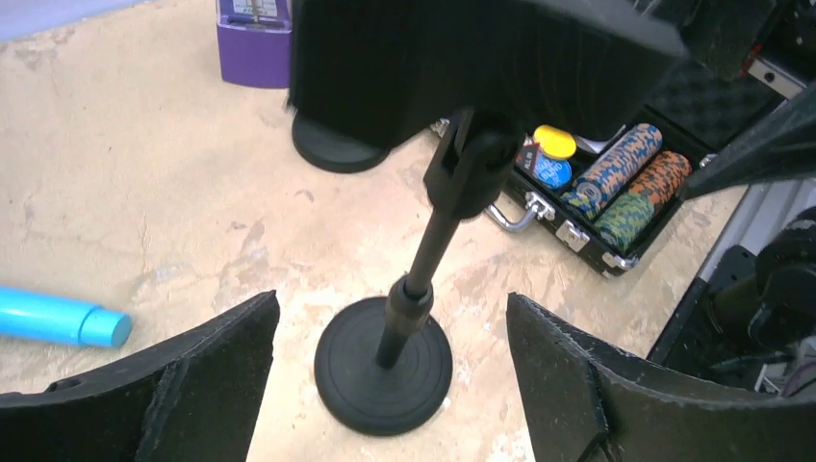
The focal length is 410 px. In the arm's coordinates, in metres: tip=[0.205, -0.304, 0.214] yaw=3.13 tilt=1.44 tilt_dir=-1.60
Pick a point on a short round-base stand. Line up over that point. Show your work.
Short round-base stand: pixel (381, 399)
Where the gripper would land: (392, 302)
Offset right in the picture ~ 0.011 m (measured parallel to the ground, though from here the point appears left of the landing spot)
Offset up in the picture ~ 0.006 m (measured parallel to the ground, though from here the point appears below the landing spot)
Picture right, in the arm's axes = (cos(yaw), sin(yaw)) = (cos(3.13), sin(3.13)) = (-1.000, 0.012)
Picture up, in the arm's axes = (-sin(yaw), cos(yaw)) = (-0.012, -1.000)
Move = offset right * picture right + offset up * picture up = 0.011 * (-1.000, 0.012) + 0.006 * (-0.012, -1.000) = (-0.011, -0.006) m
Goal = tip + move = (0.205, -0.304) + (-0.011, -0.006) = (0.194, -0.310) m
Distance to move = sqrt((-0.011)**2 + (-0.006)**2) = 0.013 m
Lined up before moving (within 0.02 m)? 0.013 < 0.02, so yes
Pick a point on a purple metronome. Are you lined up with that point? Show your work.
Purple metronome: pixel (239, 34)
Where the gripper would land: (392, 302)
Offset right in the picture ~ -0.157 m
Offset up in the picture ~ 0.351 m
Picture right, in the arm's axes = (cos(yaw), sin(yaw)) = (cos(3.13), sin(3.13)) = (-1.000, 0.012)
Picture up, in the arm's axes = (-sin(yaw), cos(yaw)) = (-0.012, -1.000)
Move = offset right * picture right + offset up * picture up = -0.157 * (-1.000, 0.012) + 0.351 * (-0.012, -1.000) = (0.153, -0.353) m
Goal = tip + move = (0.205, -0.304) + (0.153, -0.353) = (0.358, -0.657) m
Distance to move = sqrt(0.153**2 + (-0.353)**2) = 0.385 m
Lined up (within 0.02 m)? 0.385 >= 0.02, so no
